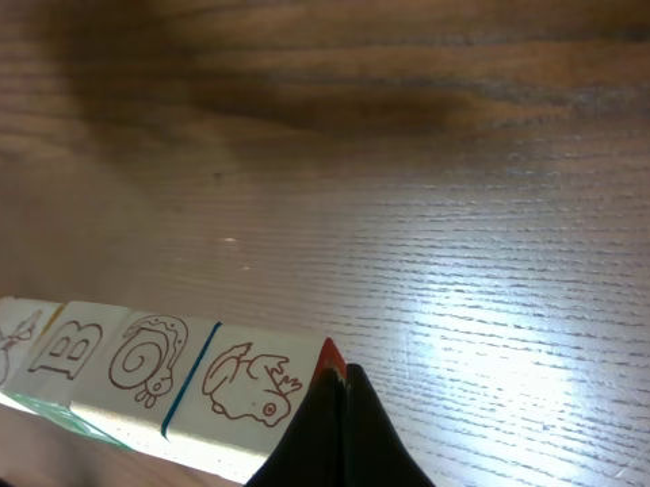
Who is nearer to the camera, the point at [401, 73] or the point at [245, 35]?
The point at [401, 73]

Who is nearer to the camera, the point at [49, 199] or the point at [267, 92]?
The point at [267, 92]

Who is nearer to the camera, the point at [297, 325] or the point at [530, 378]?
The point at [530, 378]

How far does the point at [175, 129] lie from the point of view of this shot?
23.6 cm

